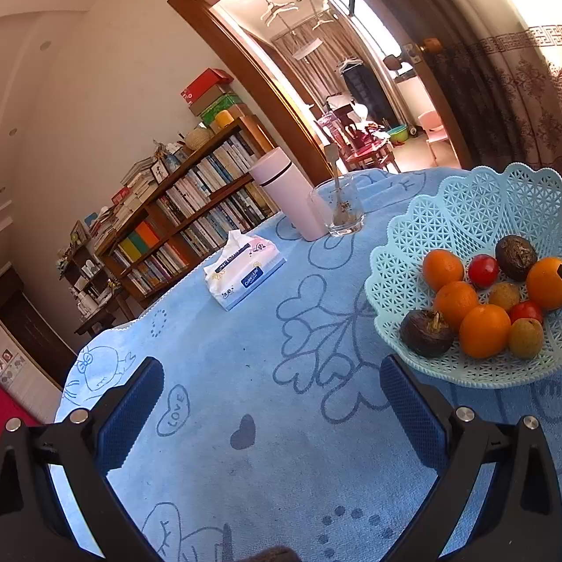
The direct distance between the spoon at (339, 207) and the pale blue lattice basket at (472, 209) works out to 20 centimeters.
The camera's distance to the pale blue lattice basket comes out to 21 centimeters.
From the image, the width of the tissue pack is estimated at 12 centimeters.
The camera's distance to the tissue pack comes out to 42 centimeters.
The camera is separated from the pink flask by 41 centimeters.
